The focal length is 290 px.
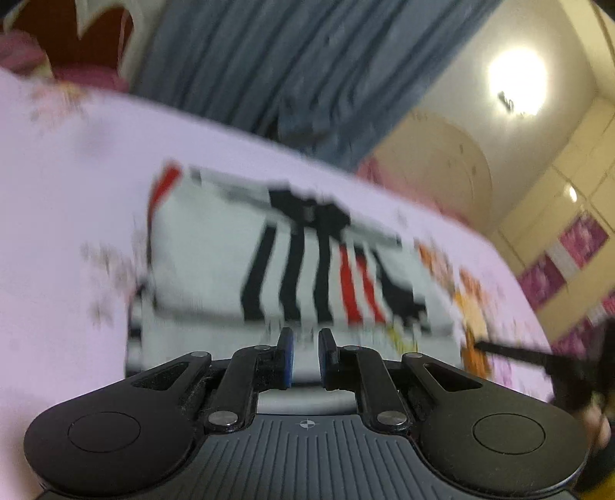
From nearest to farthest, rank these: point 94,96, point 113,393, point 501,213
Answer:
point 113,393 < point 94,96 < point 501,213

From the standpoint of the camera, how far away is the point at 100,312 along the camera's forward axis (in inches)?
6.50

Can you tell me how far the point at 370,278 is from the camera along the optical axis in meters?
0.374

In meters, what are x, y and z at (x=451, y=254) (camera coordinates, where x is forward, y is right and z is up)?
(0.635, 0.350, 0.029)

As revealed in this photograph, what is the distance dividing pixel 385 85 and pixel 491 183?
4.573ft

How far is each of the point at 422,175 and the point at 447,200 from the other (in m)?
0.391

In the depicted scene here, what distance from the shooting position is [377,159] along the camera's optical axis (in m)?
1.739

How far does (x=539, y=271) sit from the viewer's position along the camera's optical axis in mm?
2022

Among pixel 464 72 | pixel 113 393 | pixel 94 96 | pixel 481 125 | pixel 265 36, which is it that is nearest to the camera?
pixel 113 393

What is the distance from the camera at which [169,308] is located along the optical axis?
20.1 centimetres

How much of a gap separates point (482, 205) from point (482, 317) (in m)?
2.174

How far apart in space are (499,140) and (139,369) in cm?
251.0

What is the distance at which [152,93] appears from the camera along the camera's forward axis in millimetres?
1104

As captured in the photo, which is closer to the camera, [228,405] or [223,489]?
[223,489]

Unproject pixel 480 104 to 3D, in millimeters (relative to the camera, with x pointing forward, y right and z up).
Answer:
(1520, 1225, 1144)

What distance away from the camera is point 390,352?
0.972 ft

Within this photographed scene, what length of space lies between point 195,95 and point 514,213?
2.886m

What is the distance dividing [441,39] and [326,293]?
1.711 m

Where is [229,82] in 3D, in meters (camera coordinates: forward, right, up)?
(1.194, -0.389, 0.918)

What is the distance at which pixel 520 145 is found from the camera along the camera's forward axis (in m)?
1.786

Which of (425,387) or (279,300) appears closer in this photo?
(425,387)

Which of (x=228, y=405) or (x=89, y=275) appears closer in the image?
(x=228, y=405)

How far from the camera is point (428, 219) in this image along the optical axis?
0.710 meters
